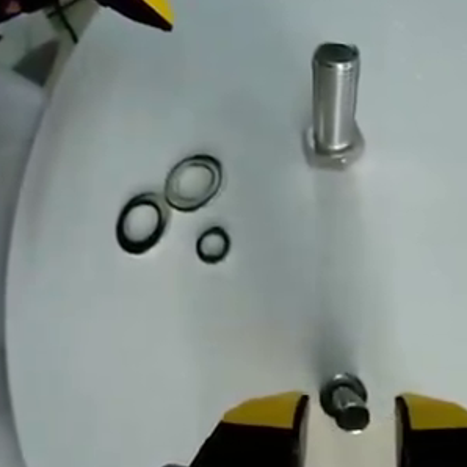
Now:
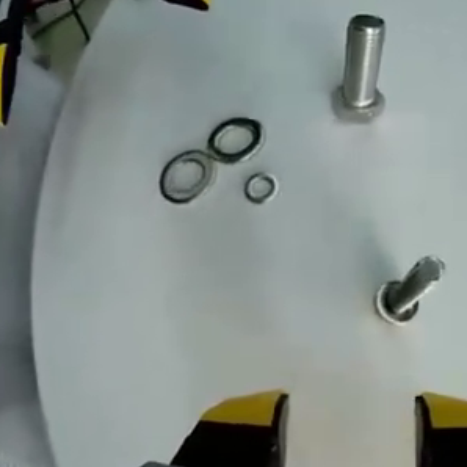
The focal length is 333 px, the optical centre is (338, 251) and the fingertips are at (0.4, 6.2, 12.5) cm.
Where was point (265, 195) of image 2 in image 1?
[218, 255]
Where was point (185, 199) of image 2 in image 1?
[140, 249]
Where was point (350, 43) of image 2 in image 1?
[316, 80]
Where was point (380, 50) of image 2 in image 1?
[355, 88]
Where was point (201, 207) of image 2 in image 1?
[154, 260]
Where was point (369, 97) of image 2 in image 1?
[343, 141]
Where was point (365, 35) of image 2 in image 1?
[335, 71]
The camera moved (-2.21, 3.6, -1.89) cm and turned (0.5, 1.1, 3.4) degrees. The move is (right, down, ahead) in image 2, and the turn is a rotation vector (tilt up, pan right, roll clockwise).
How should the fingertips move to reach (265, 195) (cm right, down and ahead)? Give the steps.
Match in image 1: (218, 255)
Lens distortion: small
Corrected for the turn = (218, 255) rotated by (-0.5, -1.1, -3.4) degrees = (211, 265)
Parallax in y = 265 - 195 = 70 px
Pixels from centre = 265 - 251 = 14 px
Depth = (focal length × move down - pixels from centre × move ahead) / parallax = (333 × 3.6 - 14 × (-1.89)) / 70 = (1198.8 - (-26.46)) / 70 = 1225.26 / 70 = 17.5 cm
Right of the camera = (x - centre x) × depth / focal length = (265 - 338) × 17.5 / 333 = -3.8 cm
Down from the camera = (y - centre y) × depth / focal length = (195 - 251) × 17.5 / 333 = -2.9 cm
Offset = (right, down, depth) - fingertips = (-3.8, -2.9, 17.5) - (0.4, 6.2, 12.5) = (-4.2, -9.1, 5.0) cm
Between the fingers? no
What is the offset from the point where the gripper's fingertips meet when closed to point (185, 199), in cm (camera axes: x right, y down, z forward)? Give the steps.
Match in image 1: (140, 249)
Lens distortion: too large to triangulate
Depth by eye ≈ 17.0 cm
Right of the camera ≈ -8.5 cm
Down from the camera ≈ -2.9 cm
Offset = (right, down, depth) - fingertips = (-8.5, -2.9, 17.0) - (0.4, 6.2, 12.5) = (-8.9, -9.1, 4.5) cm
Between the fingers? no
